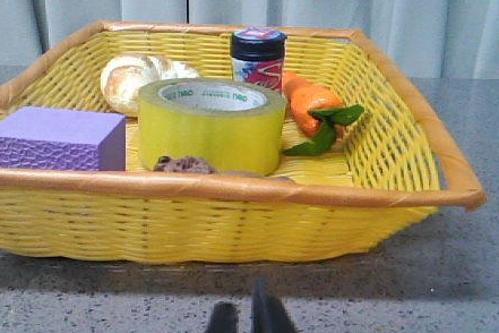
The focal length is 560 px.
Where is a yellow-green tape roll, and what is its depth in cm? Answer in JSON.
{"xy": [212, 125], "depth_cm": 37.1}
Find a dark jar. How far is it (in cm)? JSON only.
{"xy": [256, 57], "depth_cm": 47.1}
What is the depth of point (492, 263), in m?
0.316
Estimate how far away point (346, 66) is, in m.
0.560
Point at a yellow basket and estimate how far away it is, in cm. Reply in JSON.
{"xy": [174, 214], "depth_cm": 25.9}
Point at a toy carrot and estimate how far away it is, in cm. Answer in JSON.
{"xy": [311, 104], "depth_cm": 46.2}
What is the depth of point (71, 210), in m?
0.257
